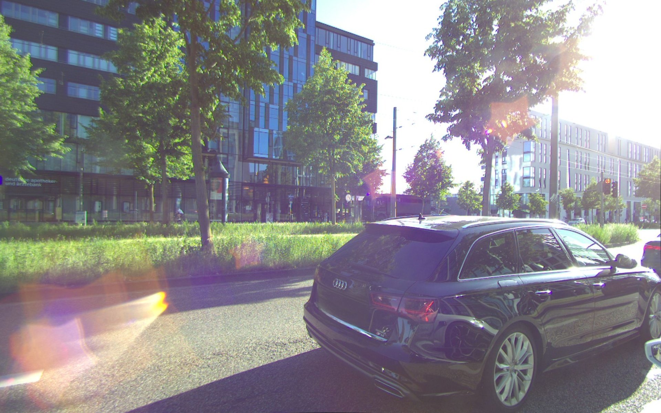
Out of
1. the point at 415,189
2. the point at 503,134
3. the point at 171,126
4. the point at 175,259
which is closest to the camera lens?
the point at 175,259

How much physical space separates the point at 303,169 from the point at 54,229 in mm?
38108

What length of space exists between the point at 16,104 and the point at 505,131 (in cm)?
2901

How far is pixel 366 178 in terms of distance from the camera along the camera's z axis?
35033 millimetres

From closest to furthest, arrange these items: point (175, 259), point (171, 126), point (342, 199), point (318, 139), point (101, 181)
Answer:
point (175, 259) → point (171, 126) → point (318, 139) → point (101, 181) → point (342, 199)

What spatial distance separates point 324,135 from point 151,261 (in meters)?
14.8

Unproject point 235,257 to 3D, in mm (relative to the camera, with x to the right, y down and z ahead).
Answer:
(-2097, 1017, 7317)

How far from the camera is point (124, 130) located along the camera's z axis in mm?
16023

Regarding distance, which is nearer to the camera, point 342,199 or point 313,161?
point 313,161

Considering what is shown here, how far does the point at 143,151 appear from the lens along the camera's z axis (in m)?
25.6

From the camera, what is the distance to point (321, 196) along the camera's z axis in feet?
191

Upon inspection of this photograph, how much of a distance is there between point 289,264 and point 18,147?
29639 millimetres

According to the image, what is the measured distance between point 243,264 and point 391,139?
19.9 meters

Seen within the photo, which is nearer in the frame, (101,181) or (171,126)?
(171,126)

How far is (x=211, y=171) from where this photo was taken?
27.3 m

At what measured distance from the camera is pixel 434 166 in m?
26.3

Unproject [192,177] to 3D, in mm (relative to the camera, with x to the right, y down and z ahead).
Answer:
(-3069, -657, 7391)

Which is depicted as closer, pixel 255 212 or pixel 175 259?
pixel 175 259

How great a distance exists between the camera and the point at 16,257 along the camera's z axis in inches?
239

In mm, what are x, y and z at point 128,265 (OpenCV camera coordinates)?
(-3855, 1023, 6379)

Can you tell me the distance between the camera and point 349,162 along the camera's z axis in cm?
2116

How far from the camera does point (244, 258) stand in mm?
7483

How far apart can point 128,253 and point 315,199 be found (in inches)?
1689
